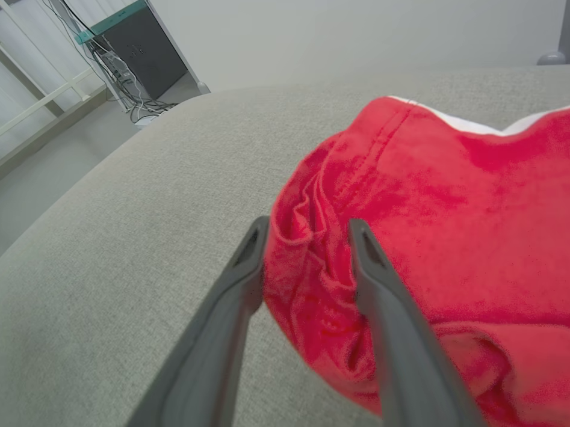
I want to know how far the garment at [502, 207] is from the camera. About 0.114 m.
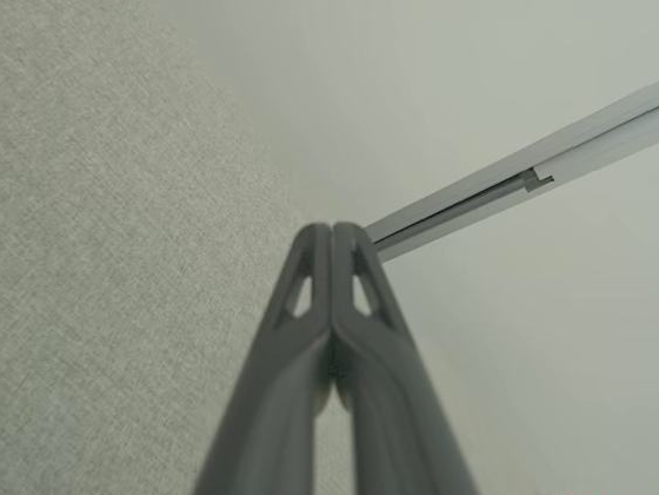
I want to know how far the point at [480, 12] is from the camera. About 0.623 m.
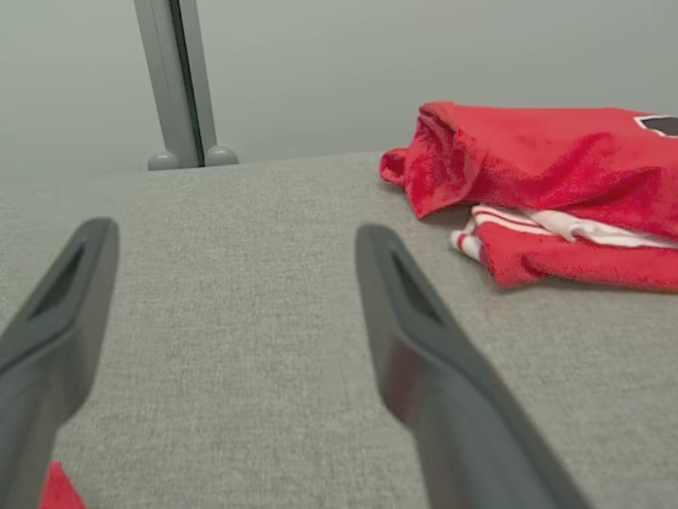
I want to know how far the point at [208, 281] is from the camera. About 0.296 m.
